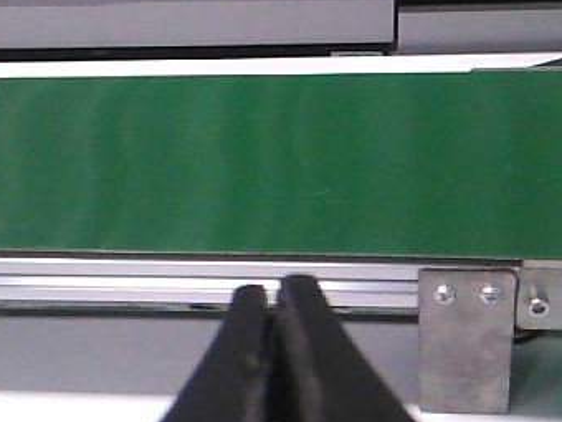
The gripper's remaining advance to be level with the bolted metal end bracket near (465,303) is 151 millimeters.
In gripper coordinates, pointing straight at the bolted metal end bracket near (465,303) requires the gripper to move down.
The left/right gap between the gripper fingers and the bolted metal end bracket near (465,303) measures 66 millimeters to the right.
